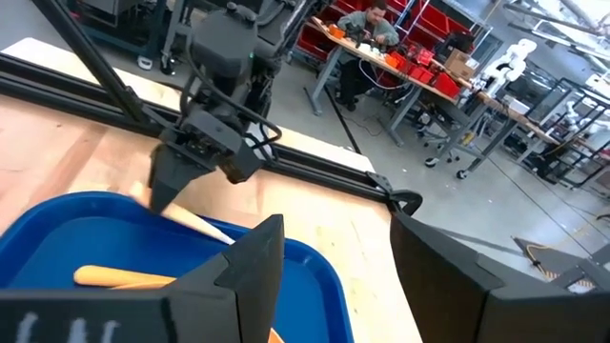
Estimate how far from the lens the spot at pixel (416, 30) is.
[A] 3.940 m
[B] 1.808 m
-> [A]
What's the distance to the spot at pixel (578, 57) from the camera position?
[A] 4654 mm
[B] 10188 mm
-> [A]
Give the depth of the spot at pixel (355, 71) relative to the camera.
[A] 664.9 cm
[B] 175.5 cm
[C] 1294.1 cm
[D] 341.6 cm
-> [D]
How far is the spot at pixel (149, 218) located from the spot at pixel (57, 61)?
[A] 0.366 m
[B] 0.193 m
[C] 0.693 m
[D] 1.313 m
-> [A]
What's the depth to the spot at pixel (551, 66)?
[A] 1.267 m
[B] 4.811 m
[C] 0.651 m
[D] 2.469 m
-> [B]
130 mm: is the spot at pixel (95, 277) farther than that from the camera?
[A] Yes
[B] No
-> [A]
